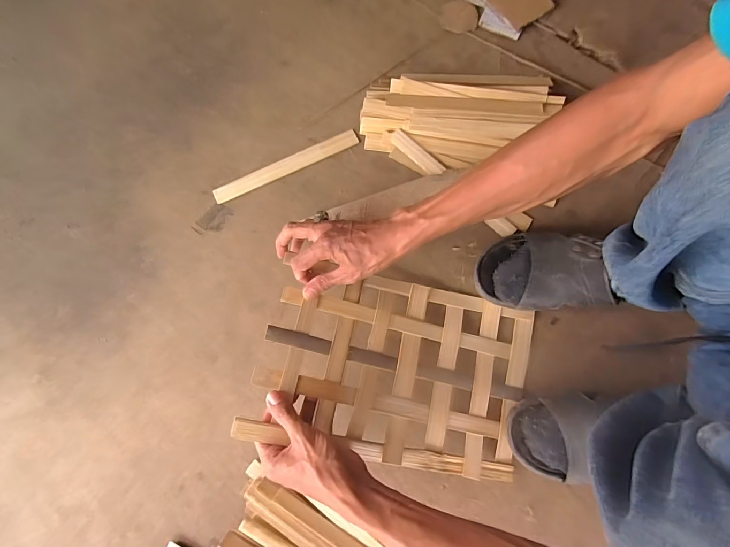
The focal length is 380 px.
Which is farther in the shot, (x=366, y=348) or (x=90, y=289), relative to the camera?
(x=90, y=289)

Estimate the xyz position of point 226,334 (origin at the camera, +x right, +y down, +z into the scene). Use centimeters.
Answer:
(-19.0, 8.4, 51.8)

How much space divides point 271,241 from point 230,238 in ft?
0.196

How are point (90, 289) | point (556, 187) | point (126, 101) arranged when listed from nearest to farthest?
point (556, 187), point (90, 289), point (126, 101)

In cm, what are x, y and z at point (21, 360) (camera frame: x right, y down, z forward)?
(-46.4, 11.8, 50.9)

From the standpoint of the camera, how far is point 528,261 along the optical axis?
51.3 cm

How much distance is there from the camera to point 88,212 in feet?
1.847

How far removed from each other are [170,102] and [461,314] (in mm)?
550

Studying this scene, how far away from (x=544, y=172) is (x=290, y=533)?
0.490m

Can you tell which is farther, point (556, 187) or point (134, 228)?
point (134, 228)

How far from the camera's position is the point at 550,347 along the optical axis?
51.9 centimetres

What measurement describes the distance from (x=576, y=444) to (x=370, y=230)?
1.161ft

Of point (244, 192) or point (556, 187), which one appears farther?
point (244, 192)

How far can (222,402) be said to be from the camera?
0.500 meters

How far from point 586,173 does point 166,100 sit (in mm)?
598

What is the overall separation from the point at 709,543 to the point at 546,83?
0.614 meters

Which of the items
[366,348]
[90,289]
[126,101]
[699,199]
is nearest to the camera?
[699,199]

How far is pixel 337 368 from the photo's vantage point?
1.491 feet

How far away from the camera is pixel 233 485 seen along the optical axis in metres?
0.477

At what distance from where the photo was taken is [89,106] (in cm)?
59.4

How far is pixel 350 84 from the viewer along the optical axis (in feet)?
1.993

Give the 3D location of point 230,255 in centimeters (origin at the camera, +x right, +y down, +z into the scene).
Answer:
(-19.1, -2.5, 54.1)

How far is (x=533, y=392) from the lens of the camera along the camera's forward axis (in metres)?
0.505
